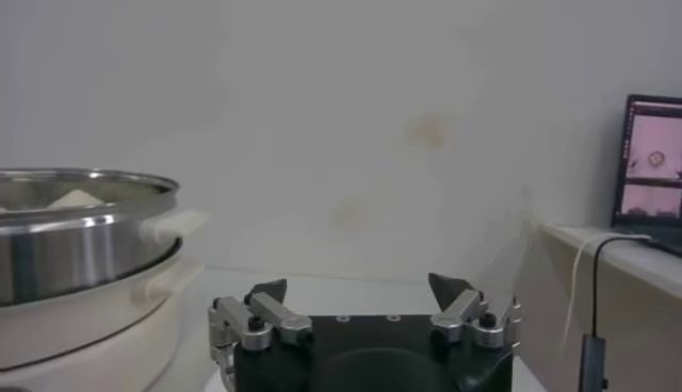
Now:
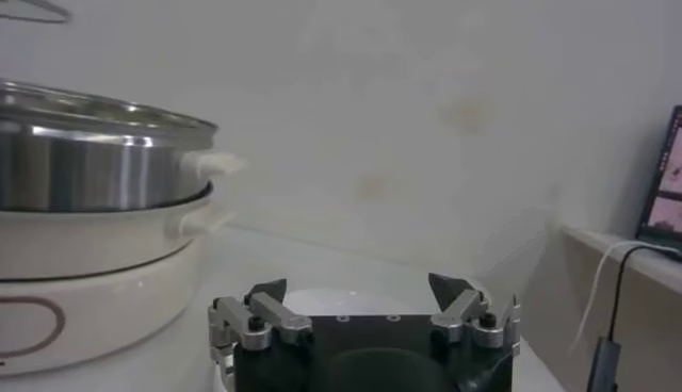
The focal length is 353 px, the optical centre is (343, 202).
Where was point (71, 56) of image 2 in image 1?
[45, 127]
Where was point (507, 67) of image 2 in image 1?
[462, 81]
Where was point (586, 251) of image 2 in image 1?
[564, 248]
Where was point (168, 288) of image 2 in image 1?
[148, 349]
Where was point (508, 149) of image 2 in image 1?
[476, 158]
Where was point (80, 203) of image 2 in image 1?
[46, 289]
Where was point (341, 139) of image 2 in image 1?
[313, 170]
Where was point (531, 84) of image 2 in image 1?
[487, 93]
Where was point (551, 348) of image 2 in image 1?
[550, 345]
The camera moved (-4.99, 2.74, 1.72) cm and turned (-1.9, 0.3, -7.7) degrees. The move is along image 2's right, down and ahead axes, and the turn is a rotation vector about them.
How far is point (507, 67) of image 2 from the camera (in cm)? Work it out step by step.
Match in image 1: (462, 81)
Lens distortion: small
Corrected for the turn = (462, 81) rotated by (1.9, -0.3, 7.7) degrees = (477, 85)
Shift in x = 477 - 507 = -30 px
Pixels from centre = 477 - 343 = 134 px
Depth = (focal length * move right - pixels from centre * move ahead) / shift = (353 * (-4.99) - 134 * 1.72) / (-30) = (-1761.47 - 230.48) / (-30) = -1991.95 / (-30) = 66.4 cm
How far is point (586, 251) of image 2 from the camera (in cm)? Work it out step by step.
Match in image 1: (564, 248)
Lens distortion: small
Corrected for the turn = (564, 248) rotated by (1.9, -0.3, 7.7) degrees = (553, 265)
Shift in x = 553 - 586 = -33 px
Pixels from centre = 553 - 343 = 210 px
Depth = (focal length * move right - pixels from centre * move ahead) / shift = (353 * (-4.99) - 210 * 1.72) / (-33) = (-1761.47 - 361.2) / (-33) = -2122.67 / (-33) = 64.3 cm
